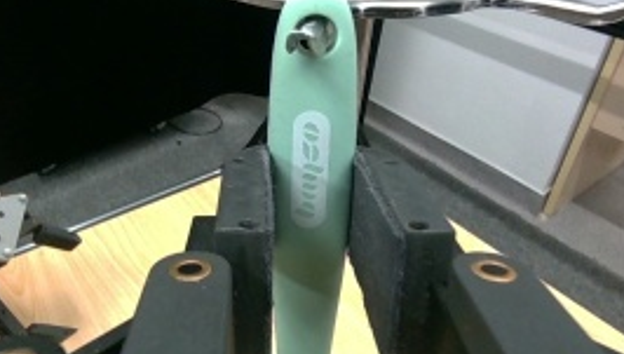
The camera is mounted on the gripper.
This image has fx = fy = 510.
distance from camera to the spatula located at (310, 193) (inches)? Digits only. 4.0
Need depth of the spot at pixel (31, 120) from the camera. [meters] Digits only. 1.435
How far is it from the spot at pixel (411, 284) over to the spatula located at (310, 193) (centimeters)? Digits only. 3.1
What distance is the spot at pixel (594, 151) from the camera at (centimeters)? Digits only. 159.8
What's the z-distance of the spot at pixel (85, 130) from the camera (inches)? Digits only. 62.1
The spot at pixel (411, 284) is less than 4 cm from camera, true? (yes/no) No
